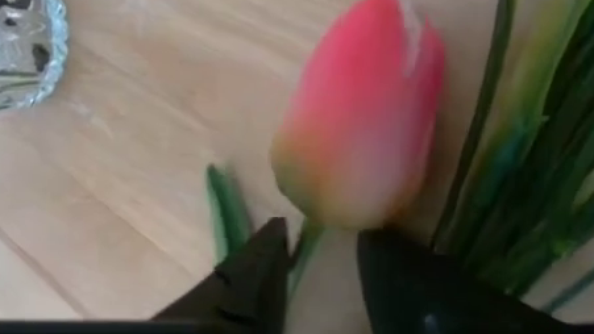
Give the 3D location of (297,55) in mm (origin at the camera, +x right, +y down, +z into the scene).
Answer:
(0, -28, 106)

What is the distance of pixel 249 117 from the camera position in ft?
0.376

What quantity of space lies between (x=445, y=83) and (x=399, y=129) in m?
0.017

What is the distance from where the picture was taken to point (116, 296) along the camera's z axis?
0.495 ft

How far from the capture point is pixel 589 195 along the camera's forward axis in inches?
3.08

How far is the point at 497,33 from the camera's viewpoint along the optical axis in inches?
3.30

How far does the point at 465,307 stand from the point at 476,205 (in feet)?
0.096

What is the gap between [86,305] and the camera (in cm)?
15.9

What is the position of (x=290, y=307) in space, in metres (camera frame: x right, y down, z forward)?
(-0.002, 0.039, 0.120)

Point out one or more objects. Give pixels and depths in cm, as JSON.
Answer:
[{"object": "pink tulip", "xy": [364, 113], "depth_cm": 7.7}]

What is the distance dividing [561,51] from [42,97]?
15.3 centimetres

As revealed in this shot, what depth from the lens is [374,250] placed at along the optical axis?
90 mm

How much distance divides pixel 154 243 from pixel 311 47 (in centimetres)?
8.2

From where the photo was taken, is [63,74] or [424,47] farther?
[63,74]

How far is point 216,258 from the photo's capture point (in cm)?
12.8

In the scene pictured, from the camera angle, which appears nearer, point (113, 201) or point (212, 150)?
point (212, 150)

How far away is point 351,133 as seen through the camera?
0.077m

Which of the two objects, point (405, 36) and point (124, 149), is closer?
point (405, 36)
